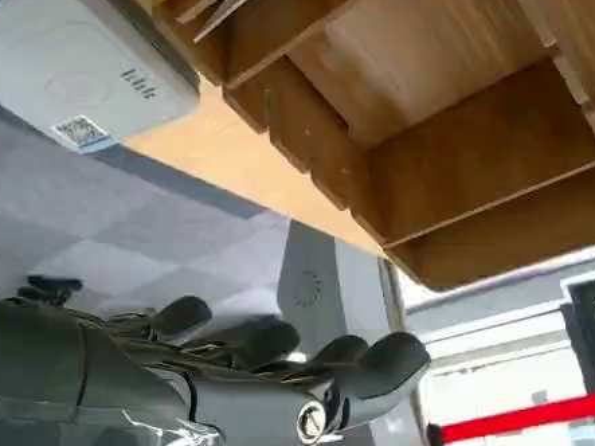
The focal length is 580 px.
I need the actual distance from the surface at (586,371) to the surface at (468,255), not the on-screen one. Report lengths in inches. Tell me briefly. Measured in 3D, the distance from the surface at (586,371) to the surface at (468,255) is 140.2 in.
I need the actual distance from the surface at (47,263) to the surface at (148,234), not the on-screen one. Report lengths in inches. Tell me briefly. Measured in 3D, the distance from the surface at (47,263) to the surface at (148,234) is 20.6 in.
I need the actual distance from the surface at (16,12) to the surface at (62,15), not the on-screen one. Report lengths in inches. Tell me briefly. Measured in 3D, the distance from the surface at (16,12) to the surface at (62,15) is 0.7 in.
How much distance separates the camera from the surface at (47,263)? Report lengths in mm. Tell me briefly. The surface at (47,263) sits 2510 mm from the camera.
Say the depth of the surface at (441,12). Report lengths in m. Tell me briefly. Measured from the camera, the surface at (441,12) is 0.227 m away.
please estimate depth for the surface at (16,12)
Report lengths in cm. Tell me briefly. Relative to the camera, the surface at (16,12) sits at a depth of 23.1 cm.
